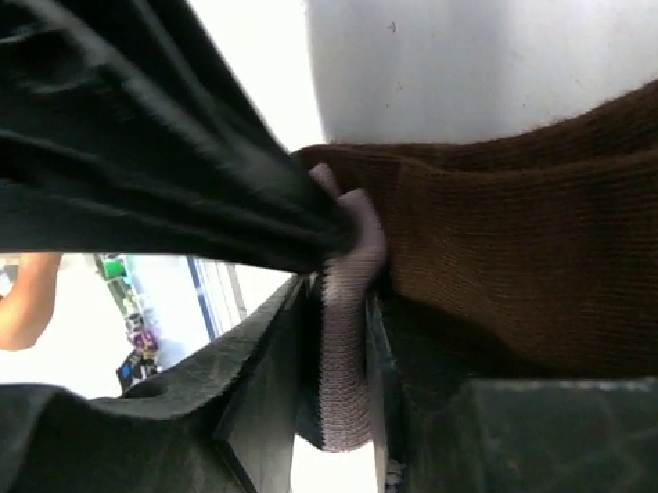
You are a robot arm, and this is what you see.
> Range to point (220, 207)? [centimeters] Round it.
In this image, the depth of point (220, 207) is roughly 10 centimeters.
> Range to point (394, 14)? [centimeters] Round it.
In this image, the depth of point (394, 14) is roughly 11 centimeters.
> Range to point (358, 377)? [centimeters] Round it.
In this image, the depth of point (358, 377) is roughly 14 centimeters.
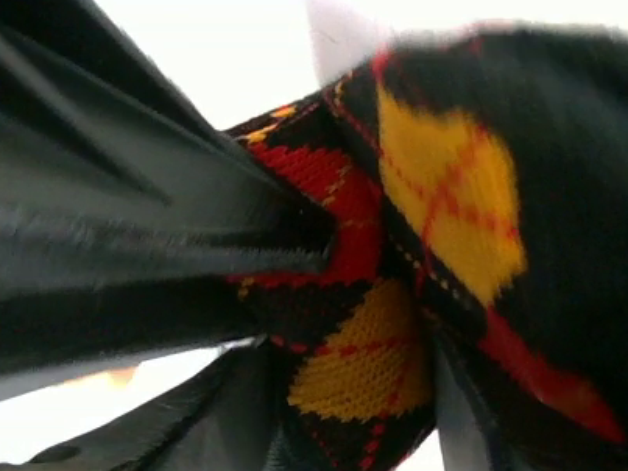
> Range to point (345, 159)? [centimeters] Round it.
In this image, the depth of point (345, 159) is roughly 13 centimeters.
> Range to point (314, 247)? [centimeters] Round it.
In this image, the depth of point (314, 247) is roughly 11 centimeters.
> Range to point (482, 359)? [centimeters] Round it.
In this image, the depth of point (482, 359) is roughly 11 centimeters.
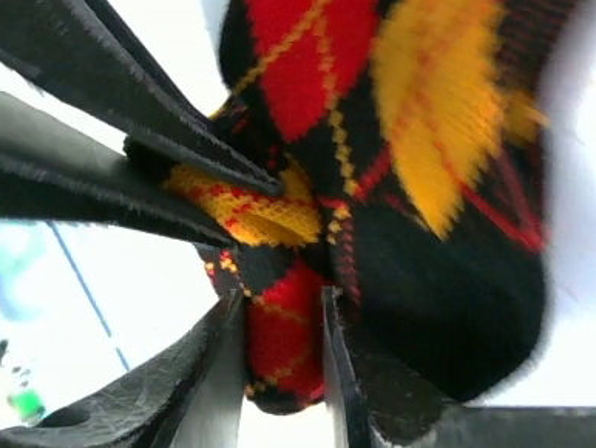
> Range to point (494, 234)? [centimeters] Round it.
In this image, the depth of point (494, 234) is roughly 11 centimeters.
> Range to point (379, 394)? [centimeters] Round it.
In this image, the depth of point (379, 394) is roughly 8 centimeters.
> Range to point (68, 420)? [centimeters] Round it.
In this image, the depth of point (68, 420) is roughly 7 centimeters.
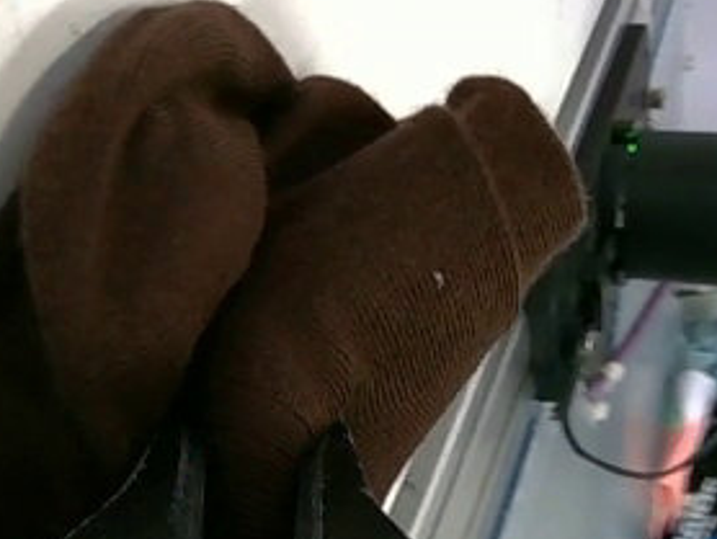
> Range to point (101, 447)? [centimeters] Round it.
In this image, the depth of point (101, 447) is roughly 12 centimeters.
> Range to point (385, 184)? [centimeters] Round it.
In this image, the depth of point (385, 184) is roughly 14 centimeters.
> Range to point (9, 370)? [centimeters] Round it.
In this image, the depth of point (9, 370) is roughly 12 centimeters.
